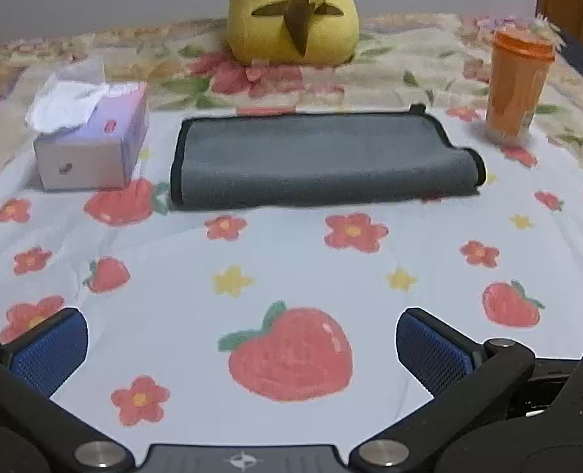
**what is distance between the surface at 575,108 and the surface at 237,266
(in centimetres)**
Best guess: 68.9 cm.

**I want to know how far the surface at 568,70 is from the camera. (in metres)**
Roughly 0.899 m from the viewpoint.

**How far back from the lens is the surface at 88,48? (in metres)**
Approximately 0.882 m.

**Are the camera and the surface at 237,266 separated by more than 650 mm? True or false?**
false

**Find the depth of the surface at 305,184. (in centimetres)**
The surface at 305,184 sits about 42.6 cm away.

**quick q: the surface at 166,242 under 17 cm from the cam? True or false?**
false

